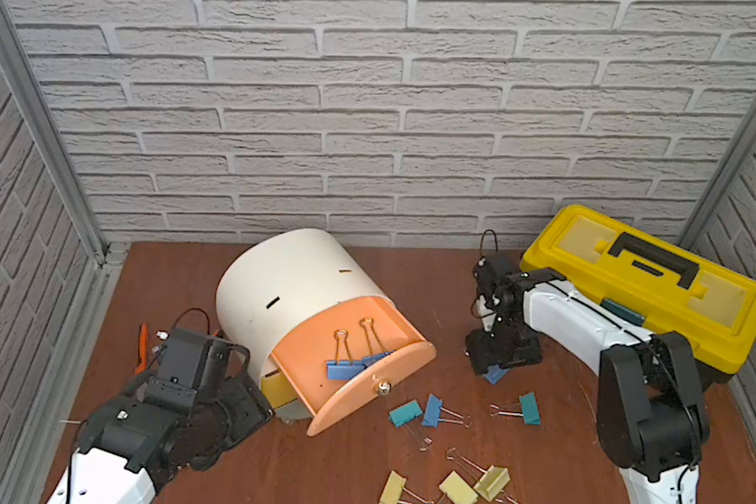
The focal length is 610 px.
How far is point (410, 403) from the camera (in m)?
1.00
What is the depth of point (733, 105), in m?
1.02
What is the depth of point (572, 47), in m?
0.95
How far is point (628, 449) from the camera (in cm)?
61.1
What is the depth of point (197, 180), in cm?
114.7
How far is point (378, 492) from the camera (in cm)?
90.1
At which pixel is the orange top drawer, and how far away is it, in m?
(303, 360), 0.843 m
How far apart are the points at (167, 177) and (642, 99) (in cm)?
84.4
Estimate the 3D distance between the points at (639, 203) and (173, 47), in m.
0.89
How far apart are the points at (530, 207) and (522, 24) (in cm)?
37.1
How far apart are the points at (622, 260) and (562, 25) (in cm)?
37.2
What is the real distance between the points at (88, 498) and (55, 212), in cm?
78.9
